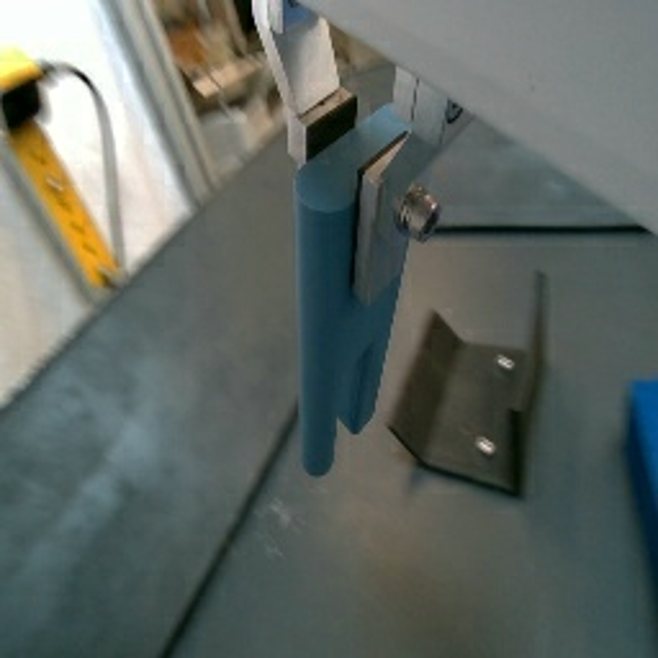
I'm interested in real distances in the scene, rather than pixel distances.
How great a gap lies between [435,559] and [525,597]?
0.202 feet

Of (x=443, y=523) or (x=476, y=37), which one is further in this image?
(x=443, y=523)

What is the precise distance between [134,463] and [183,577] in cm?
8.6

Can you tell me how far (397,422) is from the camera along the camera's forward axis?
34.6 cm

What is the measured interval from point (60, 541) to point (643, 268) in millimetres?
569

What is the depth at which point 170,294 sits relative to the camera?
0.433 meters

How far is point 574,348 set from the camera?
37.3cm

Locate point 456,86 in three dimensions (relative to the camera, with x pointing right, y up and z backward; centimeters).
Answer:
(2.4, 3.3, -7.1)

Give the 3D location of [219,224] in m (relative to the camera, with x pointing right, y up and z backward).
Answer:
(-0.124, 0.098, -0.491)

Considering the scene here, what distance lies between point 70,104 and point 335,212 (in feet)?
1.542

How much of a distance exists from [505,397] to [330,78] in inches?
11.91

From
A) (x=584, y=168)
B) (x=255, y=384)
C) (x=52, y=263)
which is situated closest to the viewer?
(x=584, y=168)

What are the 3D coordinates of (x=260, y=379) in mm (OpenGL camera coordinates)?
(-65, -38, -433)

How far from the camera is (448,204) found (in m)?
0.558

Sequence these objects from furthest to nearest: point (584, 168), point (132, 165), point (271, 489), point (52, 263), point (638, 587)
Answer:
point (132, 165) > point (52, 263) > point (271, 489) > point (638, 587) > point (584, 168)

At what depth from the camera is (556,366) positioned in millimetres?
368

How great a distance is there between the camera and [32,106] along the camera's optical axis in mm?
371

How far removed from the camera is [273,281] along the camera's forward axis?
1.599 feet

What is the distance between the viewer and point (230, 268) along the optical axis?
47.2 cm

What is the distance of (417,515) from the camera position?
326 mm

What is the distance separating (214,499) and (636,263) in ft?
1.501

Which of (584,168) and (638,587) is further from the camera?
(638,587)
